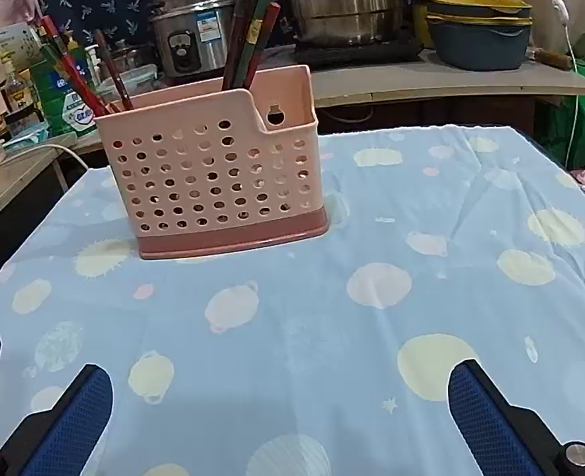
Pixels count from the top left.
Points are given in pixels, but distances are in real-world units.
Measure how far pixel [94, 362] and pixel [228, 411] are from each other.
12.0 cm
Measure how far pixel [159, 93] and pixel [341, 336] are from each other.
26.9 cm
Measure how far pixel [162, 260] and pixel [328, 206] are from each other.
17.0 cm
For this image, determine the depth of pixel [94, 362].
28.3 cm
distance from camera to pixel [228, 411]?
23.9 cm
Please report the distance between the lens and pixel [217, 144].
32.8 cm
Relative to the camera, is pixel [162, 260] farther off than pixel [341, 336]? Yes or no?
Yes
